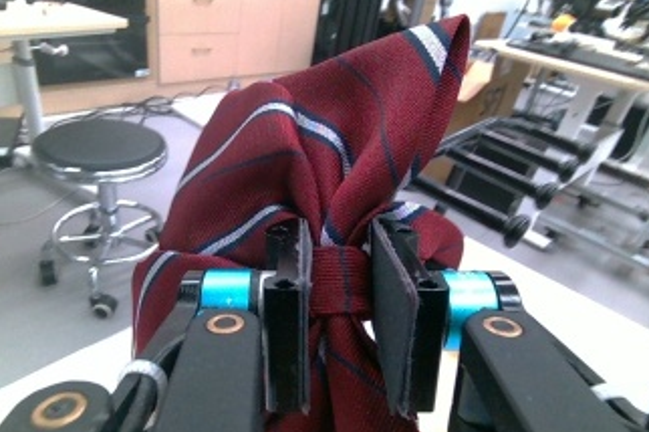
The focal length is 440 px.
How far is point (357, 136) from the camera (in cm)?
11.7
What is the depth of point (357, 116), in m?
0.12
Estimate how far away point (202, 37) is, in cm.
259.9
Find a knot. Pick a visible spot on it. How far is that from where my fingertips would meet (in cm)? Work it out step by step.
Where the fingertips would meet: at (333, 264), depth ≈ 11.4 cm
Knot: at (341, 289), depth ≈ 9.9 cm
Forward = object depth - fingertip depth = 9.9 - 11.4 = -1.5 cm
Right of the fingertips ≈ 0.1 cm
Down from the fingertips ≈ 0.5 cm
Total distance = sqrt(forward^2 + right^2 + down^2) = sqrt((-1.5)^2 + 0.1^2 + 0.5^2) = 1.6 cm
